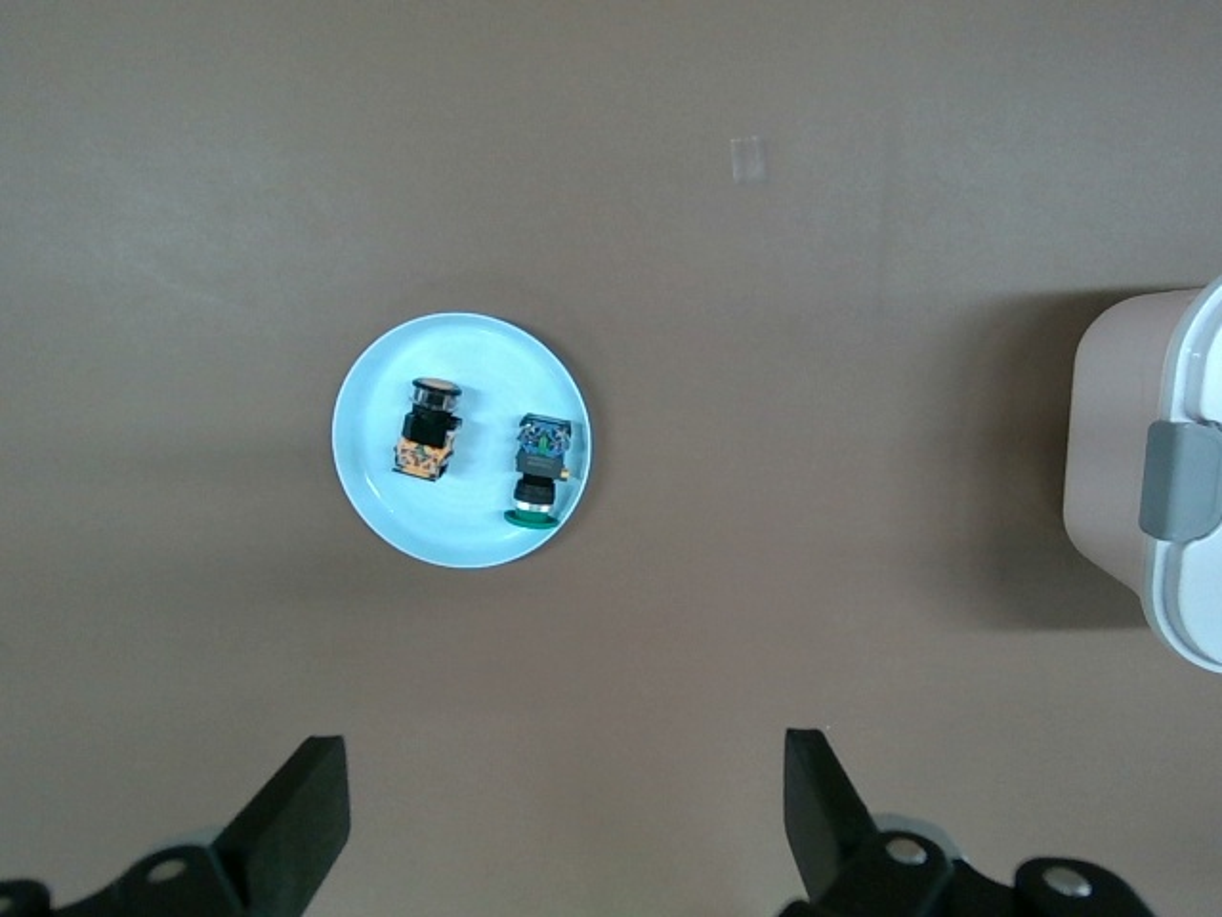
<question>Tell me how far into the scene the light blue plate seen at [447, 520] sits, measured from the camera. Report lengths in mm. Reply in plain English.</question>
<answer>The estimated depth of the light blue plate seen at [447, 520] from the camera is 552 mm.</answer>
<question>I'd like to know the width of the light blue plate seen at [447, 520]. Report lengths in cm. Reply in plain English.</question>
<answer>The light blue plate seen at [447, 520] is roughly 18.4 cm across.</answer>
